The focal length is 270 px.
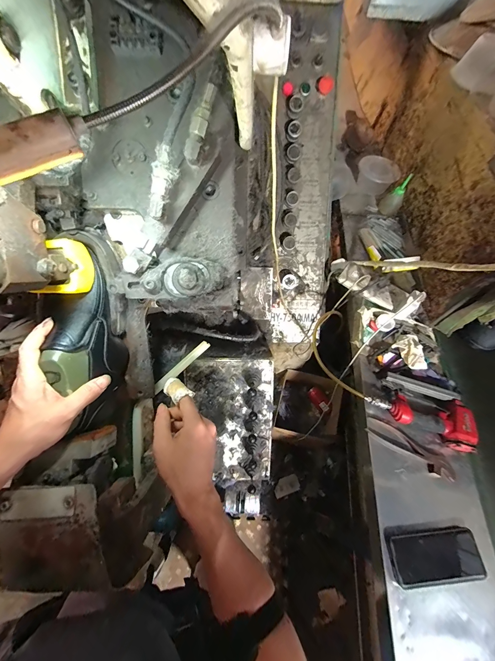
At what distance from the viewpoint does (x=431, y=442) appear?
24.73 inches

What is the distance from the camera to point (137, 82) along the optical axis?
31.5 cm

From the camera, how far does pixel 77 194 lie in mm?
334

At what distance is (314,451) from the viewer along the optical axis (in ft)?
3.99

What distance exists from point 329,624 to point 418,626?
65.9 centimetres

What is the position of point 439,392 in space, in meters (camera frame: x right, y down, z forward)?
(0.459, 0.147, 0.655)

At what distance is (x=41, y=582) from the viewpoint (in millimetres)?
339

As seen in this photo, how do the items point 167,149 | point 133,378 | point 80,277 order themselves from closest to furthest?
point 167,149, point 80,277, point 133,378

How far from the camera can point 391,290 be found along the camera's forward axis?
2.550 ft

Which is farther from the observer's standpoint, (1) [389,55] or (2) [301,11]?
(1) [389,55]

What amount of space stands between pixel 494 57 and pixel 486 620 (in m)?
1.15

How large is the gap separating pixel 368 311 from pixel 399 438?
0.32 m

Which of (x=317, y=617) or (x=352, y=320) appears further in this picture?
(x=317, y=617)

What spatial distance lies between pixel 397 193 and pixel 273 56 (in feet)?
2.72

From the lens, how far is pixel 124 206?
0.35 meters

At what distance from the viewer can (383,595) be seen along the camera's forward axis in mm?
512

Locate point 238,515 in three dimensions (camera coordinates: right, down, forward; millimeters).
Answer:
(-36, 763, 1130)

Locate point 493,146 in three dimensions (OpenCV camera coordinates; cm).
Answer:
(52.2, -39.0, 58.0)

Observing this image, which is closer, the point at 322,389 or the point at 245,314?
the point at 245,314

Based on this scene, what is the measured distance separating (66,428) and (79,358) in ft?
0.29

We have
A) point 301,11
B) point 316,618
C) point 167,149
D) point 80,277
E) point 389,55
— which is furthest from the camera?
point 389,55

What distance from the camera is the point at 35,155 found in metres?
0.14

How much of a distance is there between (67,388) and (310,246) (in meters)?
0.73
